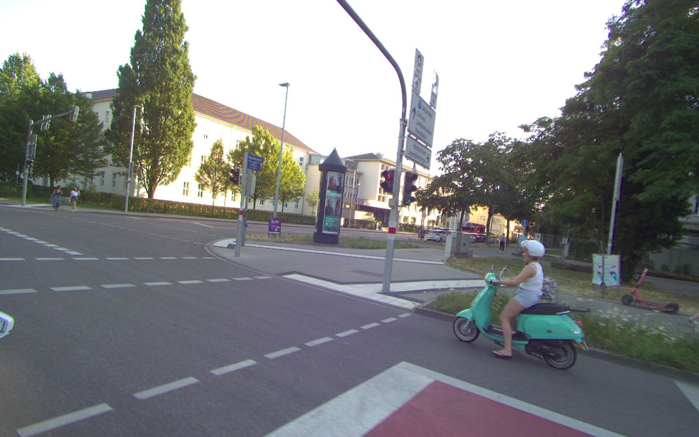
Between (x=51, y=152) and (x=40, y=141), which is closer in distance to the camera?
(x=40, y=141)

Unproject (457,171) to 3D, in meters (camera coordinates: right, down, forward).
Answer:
(10.50, -5.40, 35.41)

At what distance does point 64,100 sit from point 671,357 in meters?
43.0

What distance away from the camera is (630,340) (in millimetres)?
5971

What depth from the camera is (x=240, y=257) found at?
12.4 meters

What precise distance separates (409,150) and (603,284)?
709 centimetres

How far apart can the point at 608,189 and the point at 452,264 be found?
1016 cm

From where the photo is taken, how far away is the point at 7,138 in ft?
100.0

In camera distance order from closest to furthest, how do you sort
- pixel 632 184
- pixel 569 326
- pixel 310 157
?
1. pixel 569 326
2. pixel 632 184
3. pixel 310 157

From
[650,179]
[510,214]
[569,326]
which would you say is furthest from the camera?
[510,214]

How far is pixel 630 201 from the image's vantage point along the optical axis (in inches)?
637

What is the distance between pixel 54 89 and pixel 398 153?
3947cm

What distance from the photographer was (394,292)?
29.4 feet

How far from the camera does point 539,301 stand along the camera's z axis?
5.01 m

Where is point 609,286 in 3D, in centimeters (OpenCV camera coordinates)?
(758, 162, 1052)

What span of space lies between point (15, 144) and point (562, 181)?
4085 cm

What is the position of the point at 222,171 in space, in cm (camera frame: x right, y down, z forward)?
(-1499, -641, 4197)

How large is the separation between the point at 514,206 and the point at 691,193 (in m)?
42.1

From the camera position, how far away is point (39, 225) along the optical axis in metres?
13.7

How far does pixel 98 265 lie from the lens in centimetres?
795

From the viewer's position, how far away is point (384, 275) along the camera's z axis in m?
11.4

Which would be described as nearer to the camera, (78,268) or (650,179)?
(78,268)

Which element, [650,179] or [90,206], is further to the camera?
[90,206]
